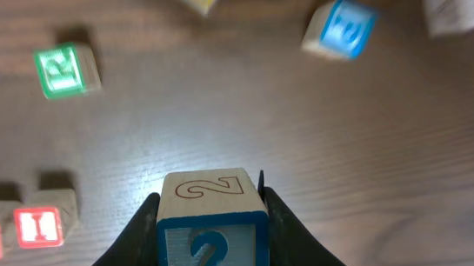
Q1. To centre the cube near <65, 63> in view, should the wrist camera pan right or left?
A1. left

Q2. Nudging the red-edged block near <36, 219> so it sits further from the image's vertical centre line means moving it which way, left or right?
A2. left

